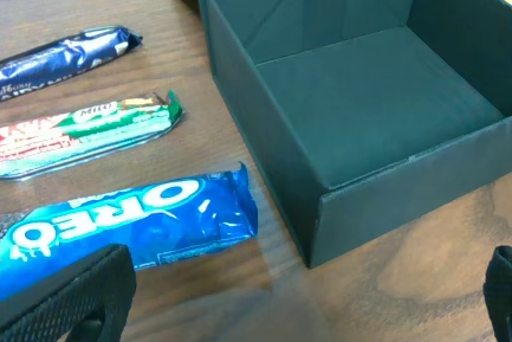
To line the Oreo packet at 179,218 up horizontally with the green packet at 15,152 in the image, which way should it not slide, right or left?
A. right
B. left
A
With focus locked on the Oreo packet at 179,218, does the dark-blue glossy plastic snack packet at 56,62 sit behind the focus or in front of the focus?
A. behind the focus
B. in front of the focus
A
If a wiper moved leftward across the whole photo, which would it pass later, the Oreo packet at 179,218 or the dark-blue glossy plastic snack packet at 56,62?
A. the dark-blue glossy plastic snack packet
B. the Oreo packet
A
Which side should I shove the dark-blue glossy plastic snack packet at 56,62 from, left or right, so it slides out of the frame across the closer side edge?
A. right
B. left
A
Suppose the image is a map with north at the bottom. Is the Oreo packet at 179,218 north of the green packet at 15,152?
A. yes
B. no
A
